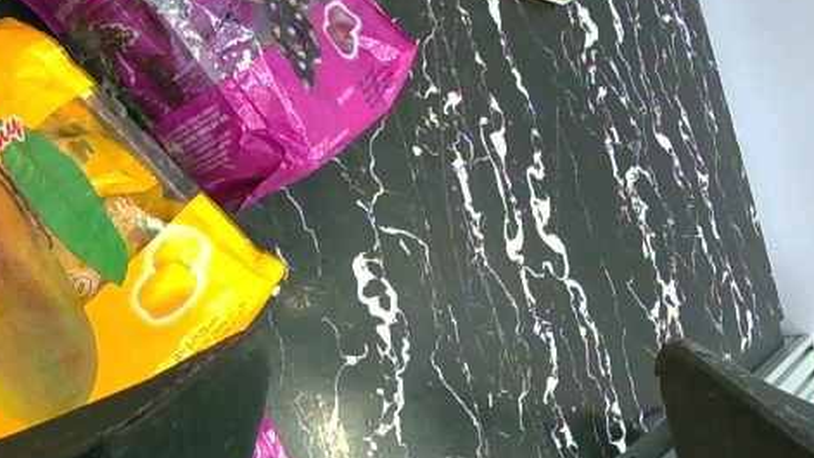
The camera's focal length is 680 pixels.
(1) Where, right or left, would the orange-yellow bag at pixel x=42, y=270 be in a top-bottom flipped copy of the picture?
Solution: left
(2) In normalised coordinates running from -1 at the left edge to +1 at the right edge, is the purple bag at pixel x=197, y=11's horizontal coordinate positive or negative?
Solution: negative
(3) Compared with the spot now at the image centre, does the orange-yellow bag at pixel x=42, y=270 slip out of the picture earlier or later when the camera turns left?
Solution: later
(4) Would cropping away the left half of this picture keep the part of the purple bag at pixel x=197, y=11 in view?
Solution: no
